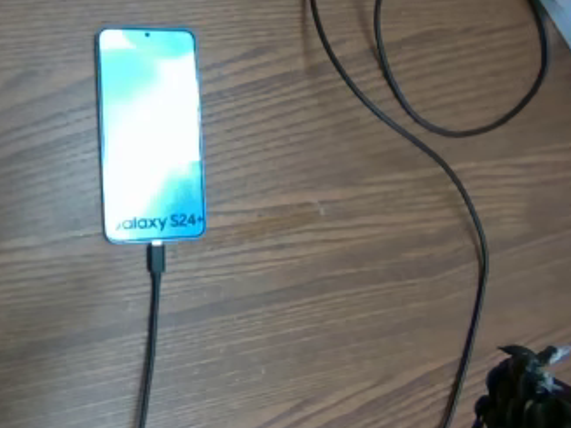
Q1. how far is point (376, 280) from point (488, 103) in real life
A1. 195 mm or so.

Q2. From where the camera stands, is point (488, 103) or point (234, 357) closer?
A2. Point (234, 357), it seems.

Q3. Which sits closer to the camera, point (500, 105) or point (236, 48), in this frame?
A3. Point (236, 48) is nearer the lens.

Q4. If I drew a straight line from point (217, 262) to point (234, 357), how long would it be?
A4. That's roughly 74 mm.

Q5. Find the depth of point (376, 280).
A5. The camera is 496 mm from point (376, 280).

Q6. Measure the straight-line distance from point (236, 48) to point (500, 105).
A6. 257 mm

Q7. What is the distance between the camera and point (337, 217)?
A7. 482 mm or so.

